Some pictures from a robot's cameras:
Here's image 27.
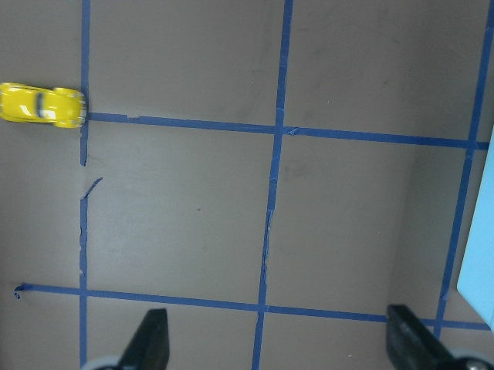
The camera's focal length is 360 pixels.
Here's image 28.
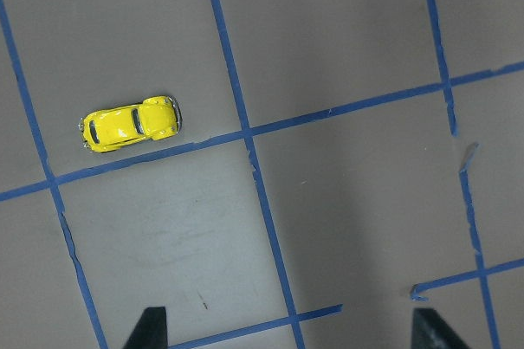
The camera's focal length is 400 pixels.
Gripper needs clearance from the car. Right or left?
right
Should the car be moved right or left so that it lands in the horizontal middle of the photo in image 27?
right
